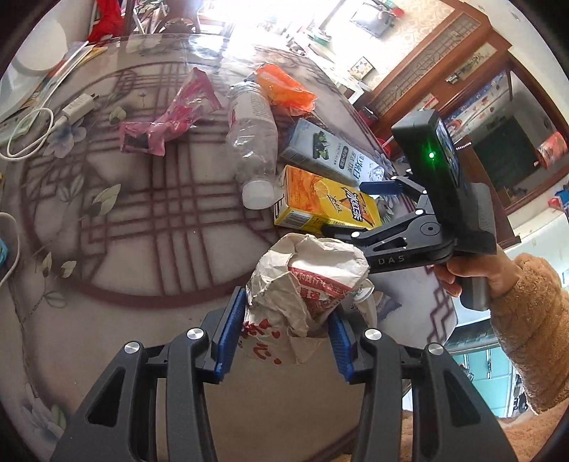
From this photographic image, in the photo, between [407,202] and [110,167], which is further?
[407,202]

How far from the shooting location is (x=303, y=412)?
16.1cm

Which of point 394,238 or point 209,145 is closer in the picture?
point 394,238

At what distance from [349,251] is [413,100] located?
2604mm

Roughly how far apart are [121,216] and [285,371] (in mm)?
205

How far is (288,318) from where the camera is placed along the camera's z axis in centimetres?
9.1

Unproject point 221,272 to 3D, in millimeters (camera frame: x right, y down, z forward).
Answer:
(-55, 29, 185)

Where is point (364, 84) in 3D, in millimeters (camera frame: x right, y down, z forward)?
(1025, -1998, 2151)

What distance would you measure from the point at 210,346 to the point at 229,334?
0.037 feet

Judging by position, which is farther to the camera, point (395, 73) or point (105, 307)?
point (395, 73)

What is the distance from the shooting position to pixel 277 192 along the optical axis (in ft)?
0.699

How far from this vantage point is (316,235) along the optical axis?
0.776ft

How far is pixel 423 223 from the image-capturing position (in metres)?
0.144

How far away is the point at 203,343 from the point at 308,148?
239 mm

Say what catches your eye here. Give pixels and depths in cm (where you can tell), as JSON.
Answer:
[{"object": "white cable", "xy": [32, 132]}, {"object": "round patterned table", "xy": [107, 231], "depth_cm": 14.7}, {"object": "carton", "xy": [327, 206], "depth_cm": 22.3}]

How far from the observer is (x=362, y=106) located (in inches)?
80.68

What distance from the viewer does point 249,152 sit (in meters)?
0.203

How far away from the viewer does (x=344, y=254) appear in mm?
100
